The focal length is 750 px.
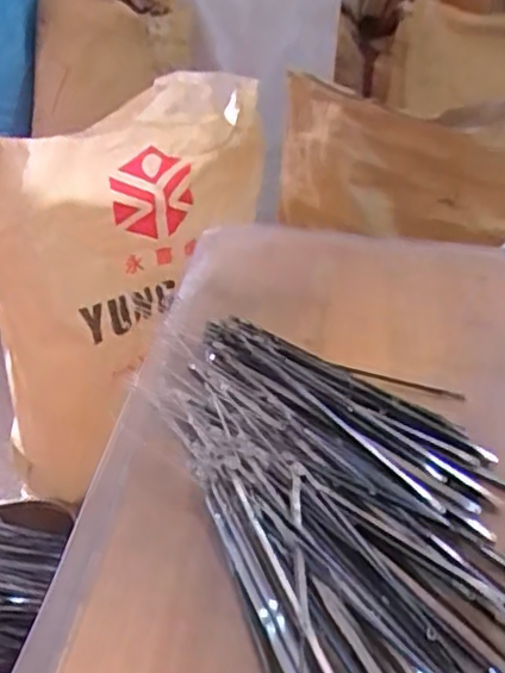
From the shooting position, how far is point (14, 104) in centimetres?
155.2

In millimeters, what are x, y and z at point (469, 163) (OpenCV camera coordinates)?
(262, -208, 921)

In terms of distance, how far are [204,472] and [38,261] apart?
53.9 centimetres

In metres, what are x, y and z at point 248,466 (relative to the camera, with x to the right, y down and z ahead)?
(-0.002, 0.067, 0.383)

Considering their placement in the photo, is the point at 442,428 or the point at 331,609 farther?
the point at 442,428

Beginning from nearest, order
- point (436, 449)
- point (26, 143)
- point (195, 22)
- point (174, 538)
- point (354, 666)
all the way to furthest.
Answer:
point (354, 666), point (174, 538), point (436, 449), point (26, 143), point (195, 22)

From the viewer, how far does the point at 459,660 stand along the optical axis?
0.997 feet

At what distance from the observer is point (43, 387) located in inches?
35.37

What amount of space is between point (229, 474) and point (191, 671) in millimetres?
89

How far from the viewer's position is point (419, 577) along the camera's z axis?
33.6 centimetres

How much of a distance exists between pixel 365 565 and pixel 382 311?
0.275 metres

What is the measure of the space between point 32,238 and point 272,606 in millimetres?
599

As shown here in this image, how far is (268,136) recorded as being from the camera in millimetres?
1053

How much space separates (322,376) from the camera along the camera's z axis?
1.500 feet

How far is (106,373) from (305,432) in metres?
0.543

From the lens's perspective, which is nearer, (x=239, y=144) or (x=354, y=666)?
(x=354, y=666)

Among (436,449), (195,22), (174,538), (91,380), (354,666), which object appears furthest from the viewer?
(195,22)

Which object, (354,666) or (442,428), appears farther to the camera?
(442,428)

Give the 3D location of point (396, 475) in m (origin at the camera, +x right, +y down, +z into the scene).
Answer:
(0.075, 0.073, 0.393)

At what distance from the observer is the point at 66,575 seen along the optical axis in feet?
1.084

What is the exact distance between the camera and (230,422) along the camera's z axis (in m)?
0.415

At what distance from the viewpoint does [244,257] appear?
2.004 feet

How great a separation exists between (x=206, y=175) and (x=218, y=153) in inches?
1.39
